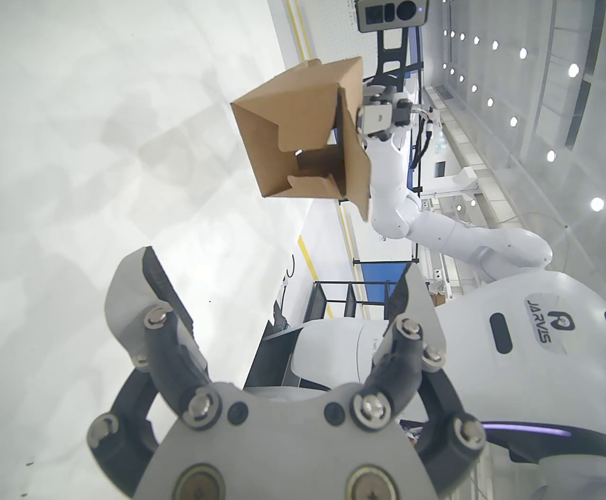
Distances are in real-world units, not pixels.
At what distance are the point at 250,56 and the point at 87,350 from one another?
52.7 cm

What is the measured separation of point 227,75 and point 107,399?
0.458 metres

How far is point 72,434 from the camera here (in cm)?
16.0

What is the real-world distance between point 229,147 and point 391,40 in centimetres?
25.7

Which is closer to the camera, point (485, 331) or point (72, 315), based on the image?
point (72, 315)

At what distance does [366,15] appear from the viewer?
0.204 m

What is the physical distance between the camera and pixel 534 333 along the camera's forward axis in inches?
11.66

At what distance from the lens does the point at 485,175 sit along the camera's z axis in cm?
469.8

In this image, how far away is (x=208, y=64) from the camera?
1.042ft

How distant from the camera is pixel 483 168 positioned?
15.694 feet

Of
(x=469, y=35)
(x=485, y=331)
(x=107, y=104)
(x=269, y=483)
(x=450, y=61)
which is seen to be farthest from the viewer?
(x=450, y=61)

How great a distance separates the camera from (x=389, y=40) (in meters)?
0.244

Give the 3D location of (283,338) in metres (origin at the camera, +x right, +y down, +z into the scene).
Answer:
(-0.019, 0.272, 0.725)

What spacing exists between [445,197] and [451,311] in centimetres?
607.2

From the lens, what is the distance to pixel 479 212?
474.7 cm

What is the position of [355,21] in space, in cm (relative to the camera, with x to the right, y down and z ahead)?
(65.4, -230.4, 208.6)

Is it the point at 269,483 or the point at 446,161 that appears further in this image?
the point at 446,161

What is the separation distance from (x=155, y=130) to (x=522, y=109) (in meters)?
6.357

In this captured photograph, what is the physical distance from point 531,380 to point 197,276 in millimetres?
472

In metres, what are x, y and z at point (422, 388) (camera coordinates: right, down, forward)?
(0.048, 0.048, 0.079)

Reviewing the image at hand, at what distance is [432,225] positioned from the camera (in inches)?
20.99

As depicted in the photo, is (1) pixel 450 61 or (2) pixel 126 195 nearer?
(2) pixel 126 195

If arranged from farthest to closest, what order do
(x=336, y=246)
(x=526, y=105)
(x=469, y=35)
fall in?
(x=469, y=35) → (x=526, y=105) → (x=336, y=246)
